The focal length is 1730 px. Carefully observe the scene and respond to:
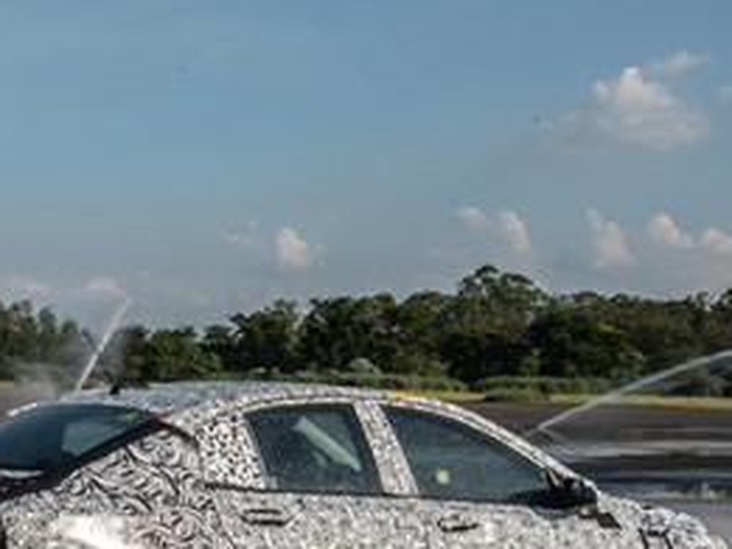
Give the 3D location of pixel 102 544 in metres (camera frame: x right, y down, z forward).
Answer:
(-1.00, 1.03, 6.45)

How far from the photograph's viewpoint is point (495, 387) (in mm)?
73098

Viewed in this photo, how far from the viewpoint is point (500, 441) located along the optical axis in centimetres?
818

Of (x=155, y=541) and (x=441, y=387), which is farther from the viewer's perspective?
(x=441, y=387)

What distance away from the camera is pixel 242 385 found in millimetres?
7422

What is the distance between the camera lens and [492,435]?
26.7 feet

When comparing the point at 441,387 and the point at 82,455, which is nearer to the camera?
the point at 82,455

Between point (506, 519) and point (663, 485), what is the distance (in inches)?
669

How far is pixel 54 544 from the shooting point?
250 inches

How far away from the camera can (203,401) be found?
7.23 metres

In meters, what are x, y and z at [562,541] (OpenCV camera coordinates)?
(0.90, 1.23, 7.95)

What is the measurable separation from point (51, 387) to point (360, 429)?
72.2 metres

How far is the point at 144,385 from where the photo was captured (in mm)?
7806

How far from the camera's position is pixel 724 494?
2289 centimetres

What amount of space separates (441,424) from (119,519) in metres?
1.96

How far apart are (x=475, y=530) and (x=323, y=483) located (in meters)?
0.76

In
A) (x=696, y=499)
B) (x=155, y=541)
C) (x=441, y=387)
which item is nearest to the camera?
(x=155, y=541)

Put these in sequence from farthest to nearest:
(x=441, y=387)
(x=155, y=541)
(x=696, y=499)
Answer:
(x=441, y=387) > (x=696, y=499) > (x=155, y=541)

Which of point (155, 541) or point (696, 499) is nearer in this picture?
point (155, 541)

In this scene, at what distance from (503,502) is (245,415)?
137cm

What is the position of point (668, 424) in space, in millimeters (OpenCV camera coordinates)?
(9015, 4527, 52574)

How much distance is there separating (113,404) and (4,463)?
1.97 ft

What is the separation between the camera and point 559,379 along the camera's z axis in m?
75.8
